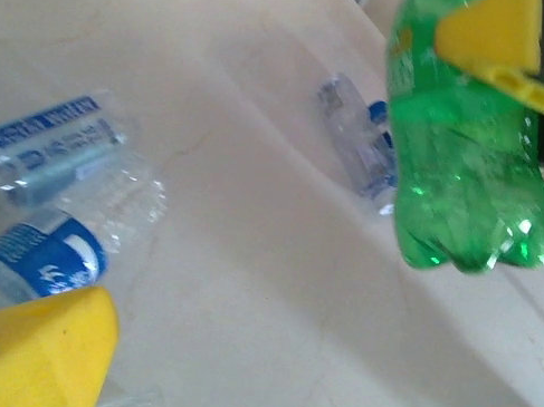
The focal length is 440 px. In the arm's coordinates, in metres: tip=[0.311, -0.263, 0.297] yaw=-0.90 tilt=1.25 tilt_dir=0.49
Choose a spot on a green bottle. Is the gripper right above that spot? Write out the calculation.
Green bottle: pixel (474, 201)
Going straight down, the gripper lands: below the picture
Gap right in the picture ≈ 0.065 m
Gap up in the picture ≈ 0.057 m
Picture right, in the arm's axes = (cos(yaw), sin(yaw)) = (cos(-0.90), sin(-0.90)) = (0.622, -0.783)
Picture up, in the arm's axes = (-sin(yaw), cos(yaw)) = (0.783, 0.622)
Move = gap right × picture right + gap up × picture up = 0.065 × (0.622, -0.783) + 0.057 × (0.783, 0.622) = (0.085, -0.015) m
New position = tip + move = (0.311, -0.263) + (0.085, -0.015) = (0.396, -0.278) m
Length of the move = √(0.085² + (-0.015)²) = 0.086 m
Lined up (within 0.02 m)? 0.086 ≥ 0.02, so no
